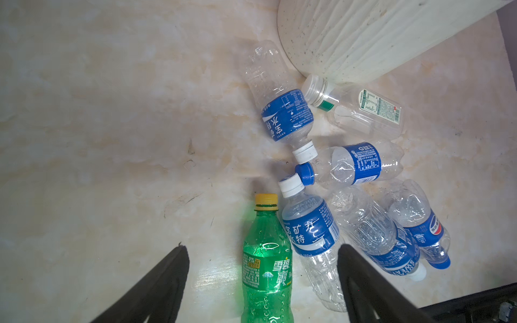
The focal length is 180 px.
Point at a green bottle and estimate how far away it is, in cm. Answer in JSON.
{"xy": [266, 268], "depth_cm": 19.6}
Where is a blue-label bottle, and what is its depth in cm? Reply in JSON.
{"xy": [307, 232], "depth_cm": 21.3}
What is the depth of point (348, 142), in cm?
31.9
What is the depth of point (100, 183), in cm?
21.8
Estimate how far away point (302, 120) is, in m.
0.230
